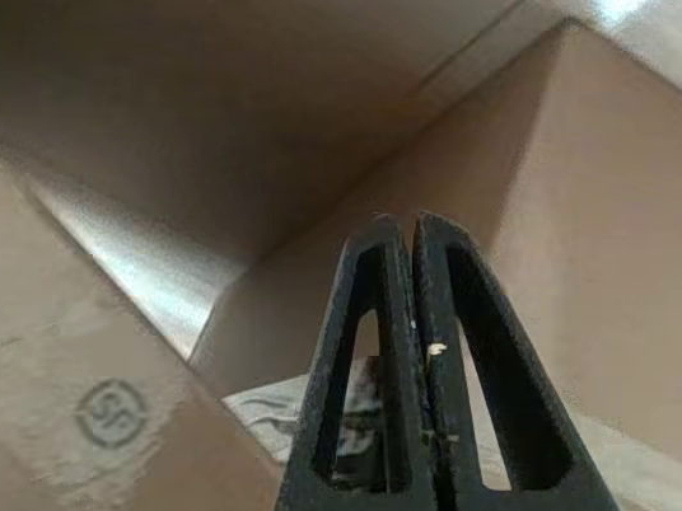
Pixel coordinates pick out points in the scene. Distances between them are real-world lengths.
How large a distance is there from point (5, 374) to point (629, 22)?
5.46 inches

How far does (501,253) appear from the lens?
0.148 m

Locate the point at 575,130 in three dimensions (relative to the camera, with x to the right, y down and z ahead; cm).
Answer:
(4.7, -2.5, 16.4)

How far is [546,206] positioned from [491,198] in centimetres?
1.0

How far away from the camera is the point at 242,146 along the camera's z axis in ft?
0.904

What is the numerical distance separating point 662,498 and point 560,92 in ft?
0.266

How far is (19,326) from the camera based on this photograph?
11.5 centimetres

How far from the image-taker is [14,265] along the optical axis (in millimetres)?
116

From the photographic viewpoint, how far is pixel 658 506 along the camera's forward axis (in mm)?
150

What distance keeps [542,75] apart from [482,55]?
0.029 meters

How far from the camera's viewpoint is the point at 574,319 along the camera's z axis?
0.151m

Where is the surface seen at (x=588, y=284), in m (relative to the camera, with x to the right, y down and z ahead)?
(0.047, 0.005, 0.154)

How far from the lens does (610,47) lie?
6.96 inches

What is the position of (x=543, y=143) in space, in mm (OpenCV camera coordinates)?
(39, -22, 159)

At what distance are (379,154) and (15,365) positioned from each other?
0.506 feet

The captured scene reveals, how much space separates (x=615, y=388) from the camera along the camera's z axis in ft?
0.496

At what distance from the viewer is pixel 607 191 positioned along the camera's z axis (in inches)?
6.41
